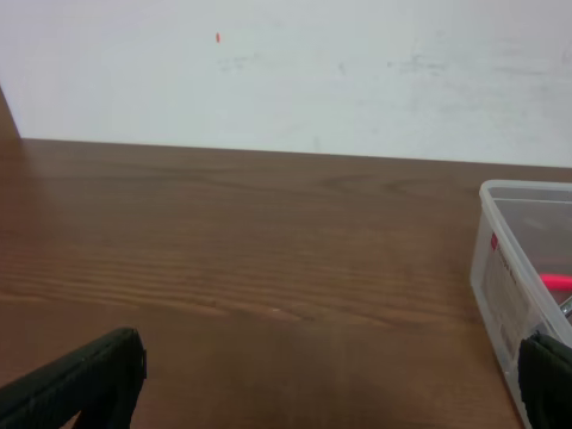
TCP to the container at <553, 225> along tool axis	23.3 centimetres
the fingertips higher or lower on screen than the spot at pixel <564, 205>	lower
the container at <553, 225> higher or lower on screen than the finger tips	higher
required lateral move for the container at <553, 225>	right
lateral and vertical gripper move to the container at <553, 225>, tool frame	19.6 centimetres right, then 8.7 centimetres down
